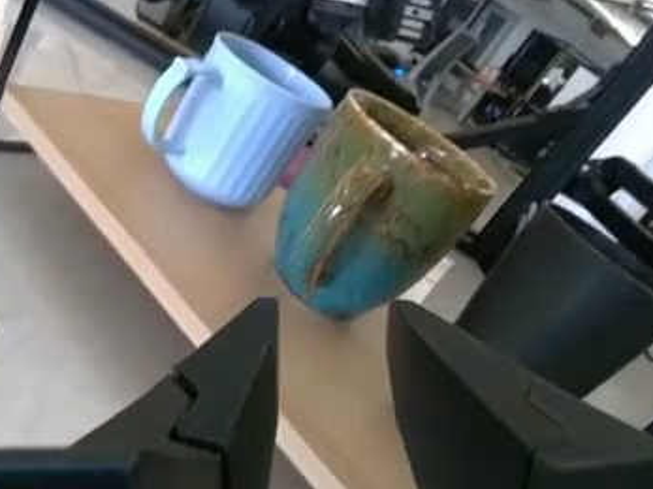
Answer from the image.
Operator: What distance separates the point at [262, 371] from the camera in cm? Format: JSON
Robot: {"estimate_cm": 8.0}
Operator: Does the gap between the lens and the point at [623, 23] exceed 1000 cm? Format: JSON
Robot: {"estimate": false}
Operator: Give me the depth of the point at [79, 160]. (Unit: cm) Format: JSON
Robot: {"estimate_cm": 33.2}
